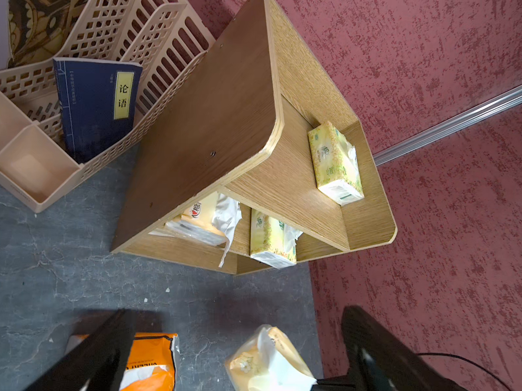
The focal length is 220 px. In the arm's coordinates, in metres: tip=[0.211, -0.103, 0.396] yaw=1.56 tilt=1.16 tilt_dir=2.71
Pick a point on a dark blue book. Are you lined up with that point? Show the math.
Dark blue book: pixel (98, 84)
Spot straight below the gripper: (65, 325)
Offset right in the image ≈ -0.084 m (measured parallel to the ground, though from here the point appears right of the landing spot)
Offset up in the image ≈ 0.326 m
Image right, in the arm's axes = (cos(yaw), sin(yaw)) = (cos(1.56), sin(1.56)) = (0.011, 1.000)
Image up, in the arm's axes = (-sin(yaw), cos(yaw)) = (-1.000, 0.011)
Move = offset right × image right + offset up × image up = -0.084 × (0.011, 1.000) + 0.326 × (-1.000, 0.011) = (-0.327, -0.080) m
New position = tip + move = (0.211, -0.103) + (-0.327, -0.080) = (-0.116, -0.183) m
Distance to move = √((-0.327)² + (-0.080)²) = 0.337 m
Lined up (within 0.02 m)? 0.337 ≥ 0.02, so no
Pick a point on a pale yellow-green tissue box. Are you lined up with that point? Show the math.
Pale yellow-green tissue box: pixel (337, 175)
Spot straight below the gripper: (65, 325)
Offset right in the image ≈ 0.252 m
Offset up in the image ≈ 0.202 m
Image right, in the arm's axes = (cos(yaw), sin(yaw)) = (cos(1.56), sin(1.56)) = (0.011, 1.000)
Image up, in the arm's axes = (-sin(yaw), cos(yaw)) = (-1.000, 0.011)
Move = offset right × image right + offset up × image up = 0.252 × (0.011, 1.000) + 0.202 × (-1.000, 0.011) = (-0.199, 0.254) m
New position = tip + move = (0.211, -0.103) + (-0.199, 0.254) = (0.012, 0.151) m
Distance to move = √((-0.199)² + 0.254²) = 0.323 m
Lined up (within 0.02 m)? 0.323 ≥ 0.02, so no
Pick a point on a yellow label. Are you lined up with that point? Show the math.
Yellow label: pixel (124, 76)
Spot straight below the gripper: (65, 325)
Offset right in the image ≈ -0.056 m (measured parallel to the ground, though from here the point appears right of the landing spot)
Offset up in the image ≈ 0.359 m
Image right, in the arm's axes = (cos(yaw), sin(yaw)) = (cos(1.56), sin(1.56)) = (0.011, 1.000)
Image up, in the arm's axes = (-sin(yaw), cos(yaw)) = (-1.000, 0.011)
Move = offset right × image right + offset up × image up = -0.056 × (0.011, 1.000) + 0.359 × (-1.000, 0.011) = (-0.360, -0.052) m
New position = tip + move = (0.211, -0.103) + (-0.360, -0.052) = (-0.149, -0.155) m
Distance to move = √((-0.360)² + (-0.052)²) = 0.364 m
Lined up (within 0.02 m)? 0.364 ≥ 0.02, so no
